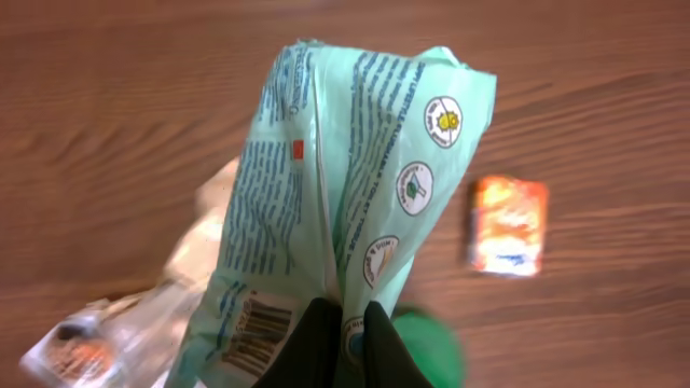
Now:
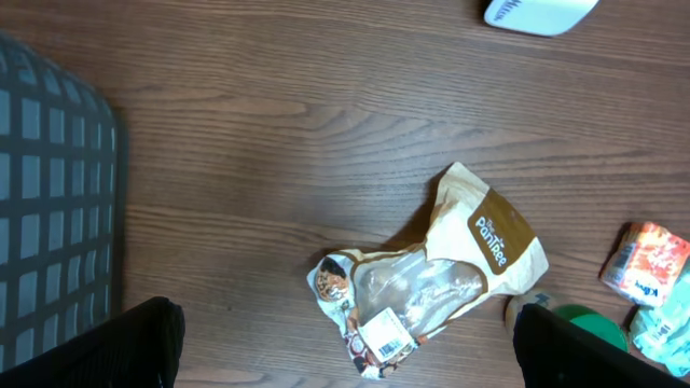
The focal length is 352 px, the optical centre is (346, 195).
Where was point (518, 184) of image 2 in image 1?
hidden
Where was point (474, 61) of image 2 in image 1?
[234, 38]
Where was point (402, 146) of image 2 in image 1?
[165, 157]
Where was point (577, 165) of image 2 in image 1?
hidden
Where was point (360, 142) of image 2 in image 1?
[111, 166]
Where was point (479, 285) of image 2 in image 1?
hidden
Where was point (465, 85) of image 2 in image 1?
[228, 67]
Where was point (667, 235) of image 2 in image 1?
[511, 185]
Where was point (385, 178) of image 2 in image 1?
[151, 202]
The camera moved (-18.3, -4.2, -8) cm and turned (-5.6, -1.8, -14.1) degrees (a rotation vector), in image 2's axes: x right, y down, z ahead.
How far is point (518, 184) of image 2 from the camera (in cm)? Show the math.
In image 1: hidden, so can't triangulate
Depth by eye ≈ 37.3 cm
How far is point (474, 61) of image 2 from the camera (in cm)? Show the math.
In image 1: (234, 38)
Lens distortion: small
Corrected for the turn = (234, 38) rotated by (5.6, 1.8, 14.1) degrees = (288, -26)
Shift in x = 288 − 474 = -186 px
Pixels from centre = 288 − 346 = -58 px
Depth = (focal length × move right − pixels from centre × move ahead) ÷ shift = (352 × (-18.3) − (-58) × (-8)) ÷ (-186) = (-6441.6 − 464) ÷ (-186) = -6905.6 ÷ (-186) = 37.1 cm
